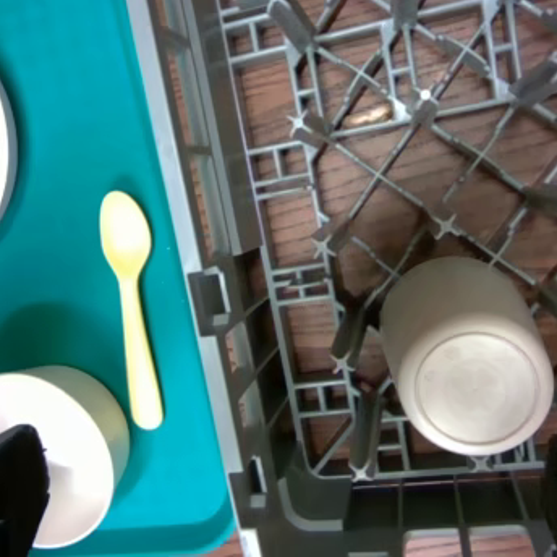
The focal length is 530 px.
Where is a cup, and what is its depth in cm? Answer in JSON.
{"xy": [465, 352], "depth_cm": 19.3}
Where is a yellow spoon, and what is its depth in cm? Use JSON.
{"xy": [123, 222], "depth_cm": 32.9}
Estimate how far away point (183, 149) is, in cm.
22.8
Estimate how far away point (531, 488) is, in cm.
28.6
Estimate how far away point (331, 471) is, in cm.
32.7
